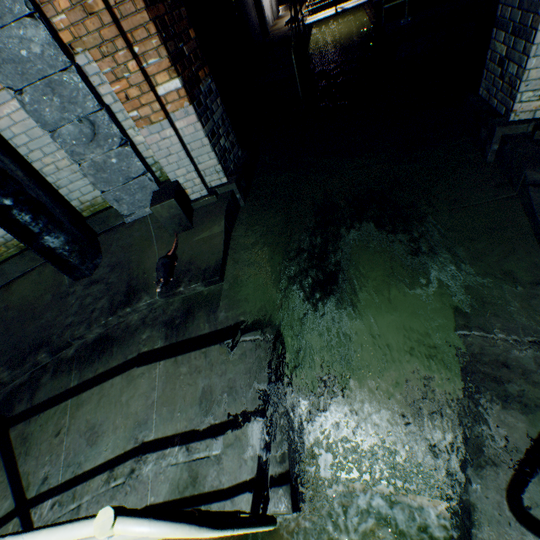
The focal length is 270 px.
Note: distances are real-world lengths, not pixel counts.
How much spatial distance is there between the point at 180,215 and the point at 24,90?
5.92ft

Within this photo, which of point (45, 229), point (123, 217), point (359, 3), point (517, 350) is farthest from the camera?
point (359, 3)

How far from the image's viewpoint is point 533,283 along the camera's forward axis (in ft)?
6.76

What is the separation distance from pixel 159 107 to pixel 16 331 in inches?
128

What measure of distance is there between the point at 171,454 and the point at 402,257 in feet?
8.89

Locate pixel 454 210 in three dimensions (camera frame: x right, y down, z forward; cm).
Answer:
(193, -62, 282)

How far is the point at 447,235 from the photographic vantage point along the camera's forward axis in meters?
2.65

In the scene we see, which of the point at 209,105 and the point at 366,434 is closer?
the point at 366,434

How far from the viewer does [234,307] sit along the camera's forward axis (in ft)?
9.27

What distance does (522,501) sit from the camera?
4.63ft

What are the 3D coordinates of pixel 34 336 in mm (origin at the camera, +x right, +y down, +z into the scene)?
(-2861, 803, 3275)

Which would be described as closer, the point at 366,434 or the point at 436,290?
the point at 366,434

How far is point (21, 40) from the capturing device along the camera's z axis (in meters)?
2.37

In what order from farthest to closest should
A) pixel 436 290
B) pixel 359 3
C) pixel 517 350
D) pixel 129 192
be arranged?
1. pixel 359 3
2. pixel 129 192
3. pixel 436 290
4. pixel 517 350

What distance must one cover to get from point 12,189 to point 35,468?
2643 mm

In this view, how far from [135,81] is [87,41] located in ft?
1.48

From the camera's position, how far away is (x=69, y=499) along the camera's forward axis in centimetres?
205

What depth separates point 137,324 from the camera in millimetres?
3055

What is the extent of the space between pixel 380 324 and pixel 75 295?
3.67 metres

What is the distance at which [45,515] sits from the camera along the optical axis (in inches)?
80.0

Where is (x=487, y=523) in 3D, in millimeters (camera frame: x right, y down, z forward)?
(1134, 1323, 1409)

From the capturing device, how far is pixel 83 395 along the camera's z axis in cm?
264

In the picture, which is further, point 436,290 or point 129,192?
point 129,192
